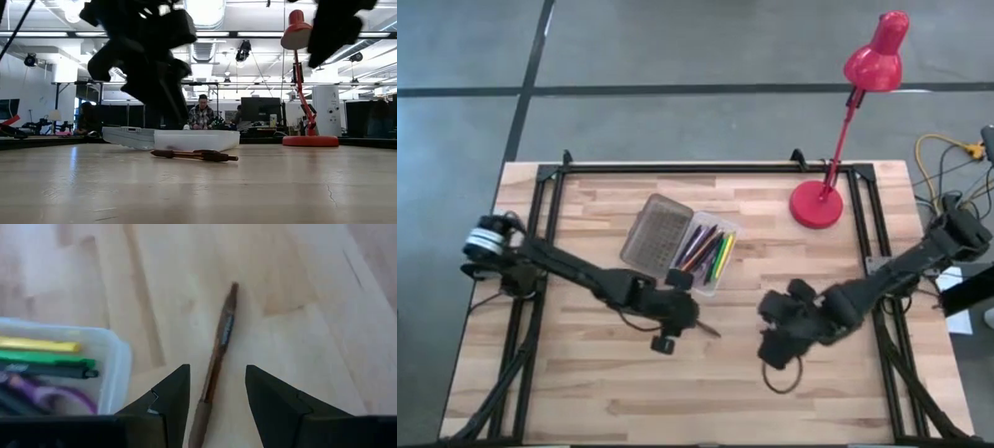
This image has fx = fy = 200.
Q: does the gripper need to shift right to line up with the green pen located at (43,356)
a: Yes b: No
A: b
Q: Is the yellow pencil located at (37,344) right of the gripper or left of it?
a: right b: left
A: b
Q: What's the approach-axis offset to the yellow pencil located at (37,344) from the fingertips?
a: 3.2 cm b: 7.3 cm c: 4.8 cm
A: b
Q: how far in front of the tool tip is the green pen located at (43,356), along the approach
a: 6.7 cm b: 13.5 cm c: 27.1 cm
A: a
